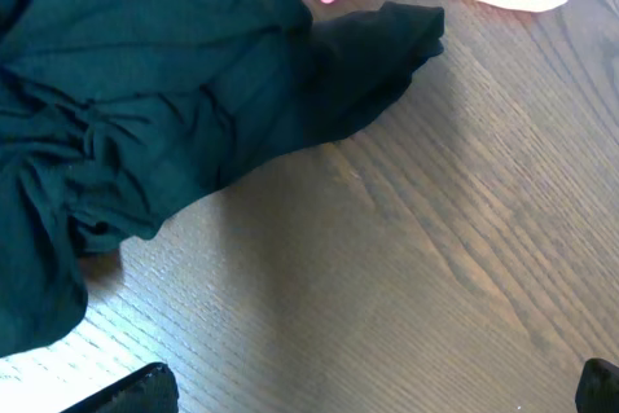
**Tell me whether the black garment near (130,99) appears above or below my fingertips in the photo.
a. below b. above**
b

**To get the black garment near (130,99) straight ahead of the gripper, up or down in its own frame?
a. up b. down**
a

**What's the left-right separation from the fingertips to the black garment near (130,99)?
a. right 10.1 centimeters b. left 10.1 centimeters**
b

